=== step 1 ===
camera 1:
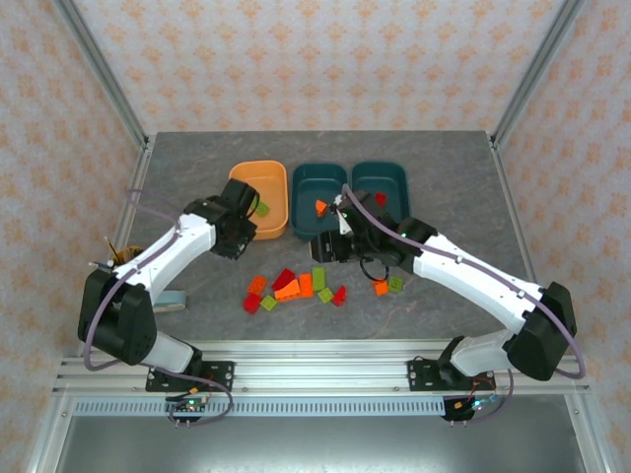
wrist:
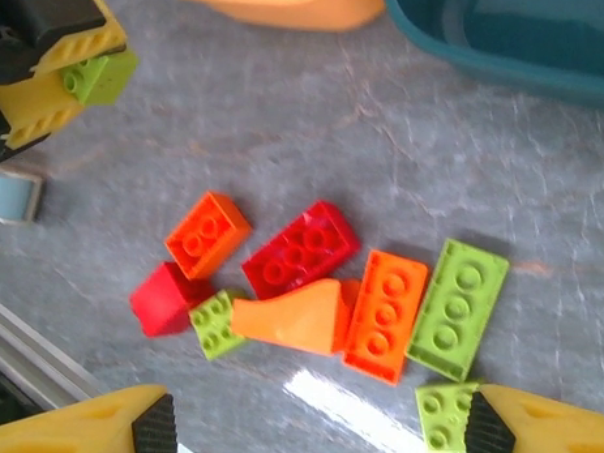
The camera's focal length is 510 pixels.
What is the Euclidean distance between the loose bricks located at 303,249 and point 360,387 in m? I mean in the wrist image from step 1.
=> 0.083
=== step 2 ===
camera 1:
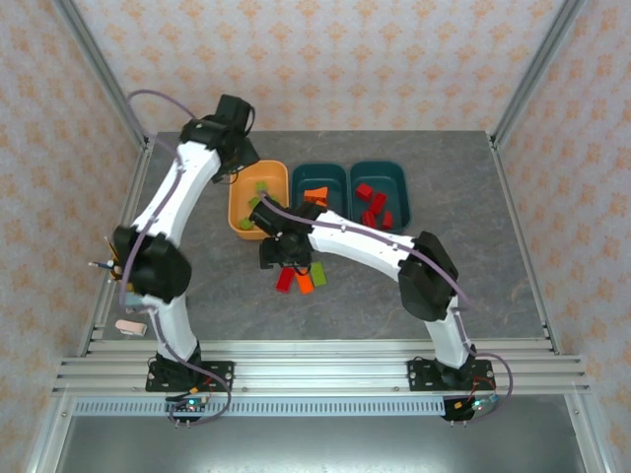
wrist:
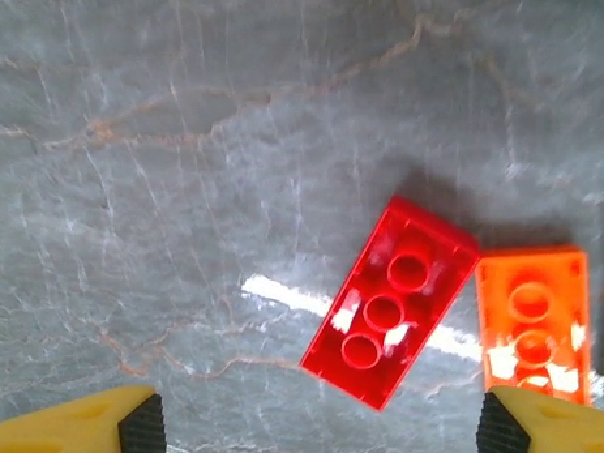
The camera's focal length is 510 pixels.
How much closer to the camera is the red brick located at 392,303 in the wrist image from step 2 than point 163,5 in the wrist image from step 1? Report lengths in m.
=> 0.221
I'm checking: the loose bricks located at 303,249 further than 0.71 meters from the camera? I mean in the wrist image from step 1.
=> No.
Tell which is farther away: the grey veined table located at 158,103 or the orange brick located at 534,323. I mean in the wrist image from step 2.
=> grey veined table
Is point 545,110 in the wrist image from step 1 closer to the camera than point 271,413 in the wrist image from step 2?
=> No.
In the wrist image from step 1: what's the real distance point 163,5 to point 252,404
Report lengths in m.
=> 0.294
